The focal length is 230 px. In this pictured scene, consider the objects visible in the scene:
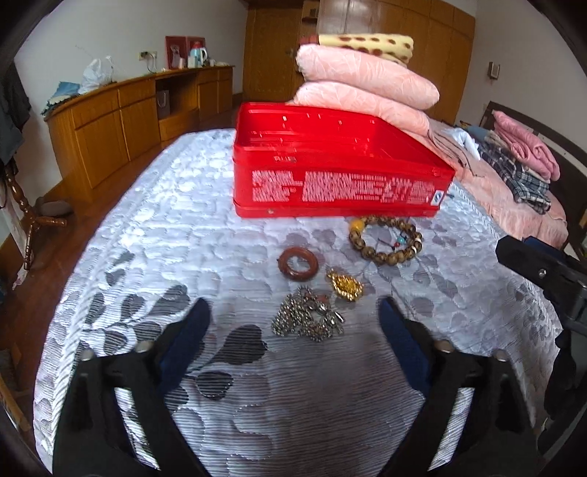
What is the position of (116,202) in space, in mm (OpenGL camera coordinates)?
(-997, 214, -955)

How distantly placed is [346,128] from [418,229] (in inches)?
9.67

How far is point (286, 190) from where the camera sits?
19.0 cm

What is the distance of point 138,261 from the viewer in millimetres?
151

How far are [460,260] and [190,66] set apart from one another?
2.469m

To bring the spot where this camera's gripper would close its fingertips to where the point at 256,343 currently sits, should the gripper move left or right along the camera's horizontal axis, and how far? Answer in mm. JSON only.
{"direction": "left", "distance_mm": 22}

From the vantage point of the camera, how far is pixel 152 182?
239 millimetres

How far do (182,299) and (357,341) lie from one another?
11.7 cm

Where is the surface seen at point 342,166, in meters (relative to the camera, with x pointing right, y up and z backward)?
(0.040, 0.063, -0.181)

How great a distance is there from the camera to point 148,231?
0.587 ft

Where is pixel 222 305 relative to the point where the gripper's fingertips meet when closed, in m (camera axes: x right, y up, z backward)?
(-0.047, -0.007, -0.007)

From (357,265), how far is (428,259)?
0.080 metres

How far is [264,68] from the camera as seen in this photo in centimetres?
301.0

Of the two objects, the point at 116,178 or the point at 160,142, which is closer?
the point at 116,178

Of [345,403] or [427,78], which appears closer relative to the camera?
[345,403]

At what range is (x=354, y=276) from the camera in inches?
6.60

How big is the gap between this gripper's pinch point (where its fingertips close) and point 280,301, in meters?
0.018

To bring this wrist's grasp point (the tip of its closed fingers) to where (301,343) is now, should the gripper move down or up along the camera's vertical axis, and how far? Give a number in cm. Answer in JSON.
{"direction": "down", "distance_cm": 2.6}

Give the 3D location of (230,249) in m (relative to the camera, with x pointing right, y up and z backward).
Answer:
(-0.051, -0.006, -0.174)

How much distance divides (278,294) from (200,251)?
0.072m

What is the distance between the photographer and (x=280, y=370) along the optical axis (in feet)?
0.363

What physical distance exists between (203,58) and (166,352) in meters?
2.575

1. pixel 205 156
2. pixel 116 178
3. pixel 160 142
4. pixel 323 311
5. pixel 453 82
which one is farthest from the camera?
pixel 453 82

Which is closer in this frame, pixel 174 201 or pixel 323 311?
pixel 323 311

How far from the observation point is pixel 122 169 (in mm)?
1172

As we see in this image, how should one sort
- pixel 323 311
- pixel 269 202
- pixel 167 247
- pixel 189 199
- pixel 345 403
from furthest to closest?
pixel 189 199 → pixel 269 202 → pixel 167 247 → pixel 323 311 → pixel 345 403

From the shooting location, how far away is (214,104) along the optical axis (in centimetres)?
206.5
